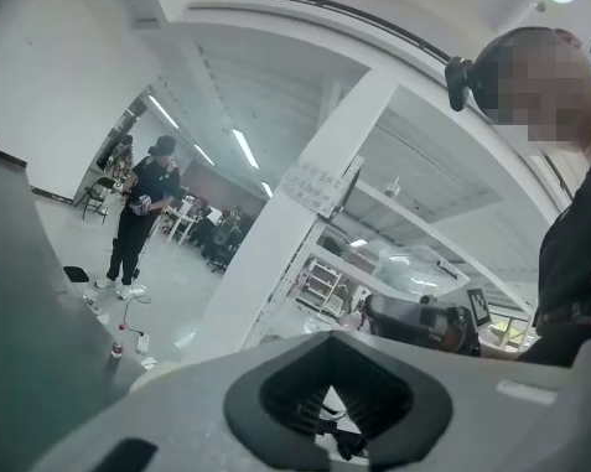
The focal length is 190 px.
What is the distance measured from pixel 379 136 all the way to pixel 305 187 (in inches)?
62.48

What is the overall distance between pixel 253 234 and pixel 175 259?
138.95 inches

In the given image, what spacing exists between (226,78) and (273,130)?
1125 mm

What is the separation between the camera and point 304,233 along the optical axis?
0.859m

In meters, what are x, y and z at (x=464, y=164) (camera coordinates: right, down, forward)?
(1.644, -0.748, 1.355)

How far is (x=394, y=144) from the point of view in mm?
1785

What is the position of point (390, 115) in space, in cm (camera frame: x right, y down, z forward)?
(89.4, -119.7, 150.6)

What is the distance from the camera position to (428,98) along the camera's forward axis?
0.929 meters

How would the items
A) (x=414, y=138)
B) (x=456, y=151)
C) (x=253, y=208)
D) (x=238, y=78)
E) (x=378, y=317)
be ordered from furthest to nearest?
(x=253, y=208) → (x=238, y=78) → (x=414, y=138) → (x=456, y=151) → (x=378, y=317)

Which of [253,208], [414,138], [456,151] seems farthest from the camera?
[253,208]

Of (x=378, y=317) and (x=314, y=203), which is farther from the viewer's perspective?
(x=314, y=203)

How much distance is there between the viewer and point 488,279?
2.750ft

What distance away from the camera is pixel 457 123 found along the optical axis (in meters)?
0.896

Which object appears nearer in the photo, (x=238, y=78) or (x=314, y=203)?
(x=314, y=203)

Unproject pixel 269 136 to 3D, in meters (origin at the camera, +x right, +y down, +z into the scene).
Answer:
(-0.516, -1.841, 3.294)

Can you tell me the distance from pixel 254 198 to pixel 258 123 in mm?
2342

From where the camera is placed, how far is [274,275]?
2.725 ft

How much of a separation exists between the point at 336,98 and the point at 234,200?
417.1cm

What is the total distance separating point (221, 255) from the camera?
476.7cm

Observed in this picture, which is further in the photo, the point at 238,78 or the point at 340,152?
the point at 238,78

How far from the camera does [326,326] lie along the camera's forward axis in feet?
3.813

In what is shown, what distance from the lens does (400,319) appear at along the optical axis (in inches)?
7.40

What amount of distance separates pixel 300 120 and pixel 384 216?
2039 millimetres
